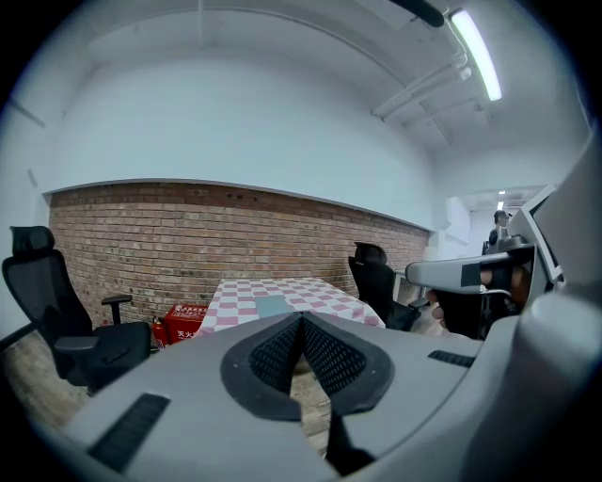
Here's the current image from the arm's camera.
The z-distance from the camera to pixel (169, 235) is 0.80 metres.
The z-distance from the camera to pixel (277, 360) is 0.07 metres.
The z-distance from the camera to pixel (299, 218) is 1.18 metres.
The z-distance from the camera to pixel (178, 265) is 0.83 metres.
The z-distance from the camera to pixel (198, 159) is 0.74 metres.
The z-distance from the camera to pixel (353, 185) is 1.23 metres.
